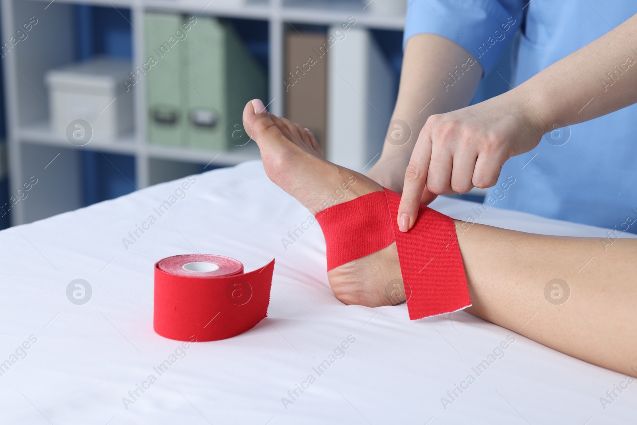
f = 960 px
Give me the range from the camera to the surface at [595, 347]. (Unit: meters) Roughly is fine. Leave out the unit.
0.9
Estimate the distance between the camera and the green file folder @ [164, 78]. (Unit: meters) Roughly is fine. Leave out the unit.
2.1
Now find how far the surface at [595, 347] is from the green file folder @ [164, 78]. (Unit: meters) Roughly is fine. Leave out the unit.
1.4
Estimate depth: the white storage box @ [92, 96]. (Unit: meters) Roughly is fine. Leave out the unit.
2.2
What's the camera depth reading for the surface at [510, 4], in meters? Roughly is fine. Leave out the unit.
1.4
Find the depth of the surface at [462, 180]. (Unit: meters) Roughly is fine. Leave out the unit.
1.0
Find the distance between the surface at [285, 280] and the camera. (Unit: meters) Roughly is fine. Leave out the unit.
1.1
